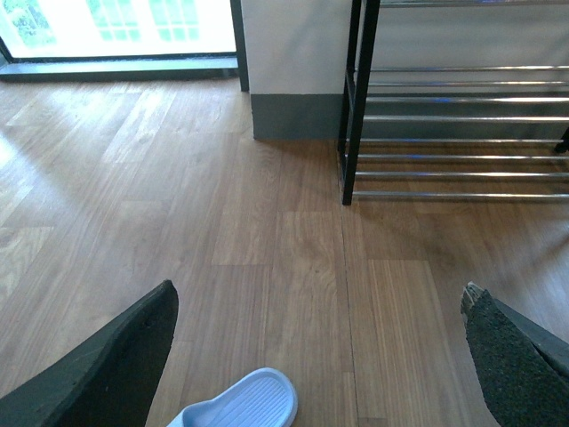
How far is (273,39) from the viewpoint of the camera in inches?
28.10

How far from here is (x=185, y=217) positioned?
720 mm

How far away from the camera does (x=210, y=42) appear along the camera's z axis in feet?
4.155

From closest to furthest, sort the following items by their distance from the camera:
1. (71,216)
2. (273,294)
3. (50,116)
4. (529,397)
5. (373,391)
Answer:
(529,397) < (373,391) < (273,294) < (71,216) < (50,116)

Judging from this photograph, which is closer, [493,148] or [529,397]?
[529,397]

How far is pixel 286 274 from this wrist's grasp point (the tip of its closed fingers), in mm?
518

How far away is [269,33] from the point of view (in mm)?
704

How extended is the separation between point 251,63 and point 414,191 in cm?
44.5

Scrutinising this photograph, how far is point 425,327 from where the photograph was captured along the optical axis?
538mm

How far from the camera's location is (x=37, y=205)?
2.532ft

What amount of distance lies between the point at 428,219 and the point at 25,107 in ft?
4.030

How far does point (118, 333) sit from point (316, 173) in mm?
736

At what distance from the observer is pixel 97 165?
0.861 metres

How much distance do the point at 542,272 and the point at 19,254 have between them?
0.951 metres

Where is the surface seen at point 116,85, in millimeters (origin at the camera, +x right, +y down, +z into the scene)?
(-562, -441, 1189)

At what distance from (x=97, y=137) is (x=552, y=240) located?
1.075 meters

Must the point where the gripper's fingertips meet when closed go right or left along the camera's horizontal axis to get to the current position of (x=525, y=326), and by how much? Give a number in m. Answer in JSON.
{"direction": "right", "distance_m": 0.044}

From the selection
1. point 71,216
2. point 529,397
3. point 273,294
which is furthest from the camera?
point 71,216

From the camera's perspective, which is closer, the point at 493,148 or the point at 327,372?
the point at 327,372

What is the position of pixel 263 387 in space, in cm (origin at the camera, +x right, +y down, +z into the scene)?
(-2.7, 22.9, 47.3)

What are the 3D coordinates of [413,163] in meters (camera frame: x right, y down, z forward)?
(0.297, -0.122, 0.808)

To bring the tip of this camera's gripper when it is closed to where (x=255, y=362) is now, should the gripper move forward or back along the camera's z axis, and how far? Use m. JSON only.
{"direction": "forward", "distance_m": 0.411}

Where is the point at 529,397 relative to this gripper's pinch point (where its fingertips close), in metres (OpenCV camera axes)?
(0.042, 0.016, -0.029)

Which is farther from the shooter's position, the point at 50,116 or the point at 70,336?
the point at 50,116

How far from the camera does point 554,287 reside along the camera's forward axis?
57.2 cm

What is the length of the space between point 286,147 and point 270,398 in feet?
1.893

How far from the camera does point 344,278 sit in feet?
1.979
